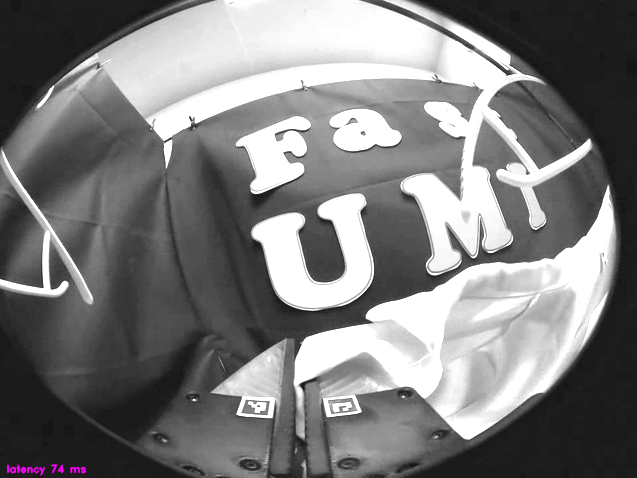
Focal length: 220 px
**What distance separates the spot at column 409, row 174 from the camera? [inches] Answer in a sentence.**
I'd say 21.1 inches.

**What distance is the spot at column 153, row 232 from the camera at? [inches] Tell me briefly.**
20.4 inches or so.

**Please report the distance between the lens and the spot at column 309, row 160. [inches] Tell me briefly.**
Approximately 23.9 inches.

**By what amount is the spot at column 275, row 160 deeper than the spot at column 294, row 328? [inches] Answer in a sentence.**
Depth difference is 3.9 inches.

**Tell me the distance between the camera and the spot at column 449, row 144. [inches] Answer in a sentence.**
I'd estimate 21.2 inches.

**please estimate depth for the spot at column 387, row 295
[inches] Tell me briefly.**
Estimated at 19.2 inches.

